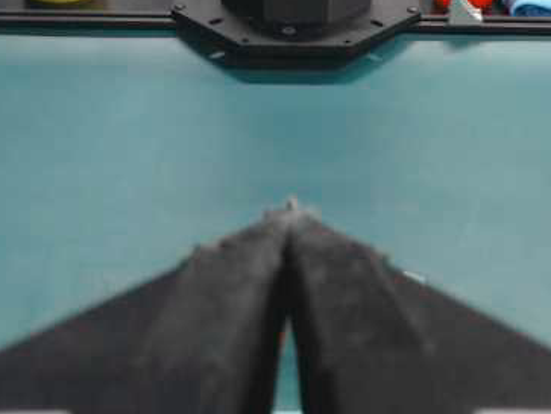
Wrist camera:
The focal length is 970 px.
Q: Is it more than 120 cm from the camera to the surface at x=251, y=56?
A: No.
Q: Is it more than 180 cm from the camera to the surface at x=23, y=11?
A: No.
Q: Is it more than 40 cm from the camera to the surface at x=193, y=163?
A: Yes.
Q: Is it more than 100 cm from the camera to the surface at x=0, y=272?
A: No.
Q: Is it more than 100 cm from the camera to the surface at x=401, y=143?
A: No.
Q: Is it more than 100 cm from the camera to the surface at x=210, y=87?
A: No.
